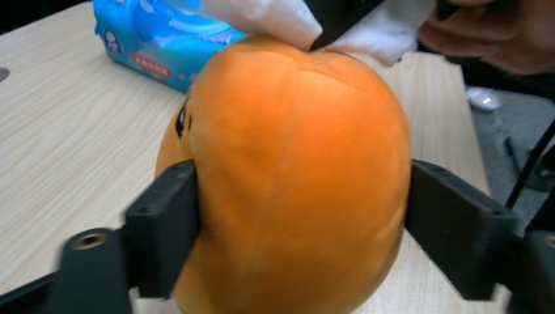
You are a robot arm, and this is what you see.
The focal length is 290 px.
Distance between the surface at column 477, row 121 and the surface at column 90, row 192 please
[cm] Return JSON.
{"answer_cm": 157.8}
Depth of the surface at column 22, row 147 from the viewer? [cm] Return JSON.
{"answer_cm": 24.3}
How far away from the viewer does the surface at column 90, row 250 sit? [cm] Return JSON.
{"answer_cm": 5.6}
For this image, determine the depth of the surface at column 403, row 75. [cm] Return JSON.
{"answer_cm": 34.0}
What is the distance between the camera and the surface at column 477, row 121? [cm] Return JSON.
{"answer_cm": 133.9}
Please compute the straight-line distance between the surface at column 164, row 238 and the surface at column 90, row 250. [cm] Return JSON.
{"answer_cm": 1.4}
